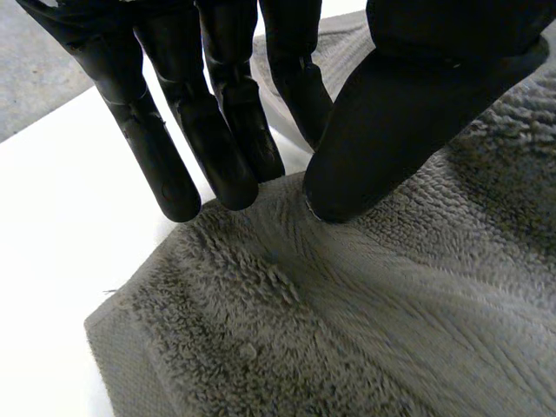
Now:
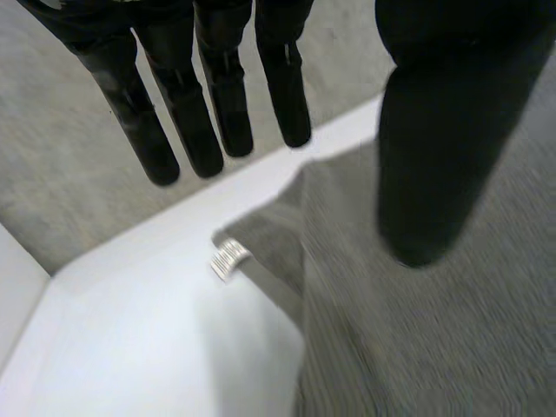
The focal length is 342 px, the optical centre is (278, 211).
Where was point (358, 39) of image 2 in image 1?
out of view
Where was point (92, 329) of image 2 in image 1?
out of view
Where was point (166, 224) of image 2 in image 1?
out of view
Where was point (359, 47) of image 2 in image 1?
out of view
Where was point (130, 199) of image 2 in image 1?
out of view
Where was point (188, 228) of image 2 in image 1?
out of view
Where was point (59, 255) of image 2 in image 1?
out of view
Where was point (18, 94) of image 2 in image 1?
out of view
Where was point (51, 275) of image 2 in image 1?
out of view
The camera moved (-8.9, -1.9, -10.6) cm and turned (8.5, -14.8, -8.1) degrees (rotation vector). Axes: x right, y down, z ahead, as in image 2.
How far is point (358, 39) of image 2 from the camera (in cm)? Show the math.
Same point in image 1: out of view, so can't triangulate
Depth ≈ 65.5 cm
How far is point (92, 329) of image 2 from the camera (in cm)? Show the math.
Same point in image 1: out of view, so can't triangulate
Depth ≈ 38.7 cm
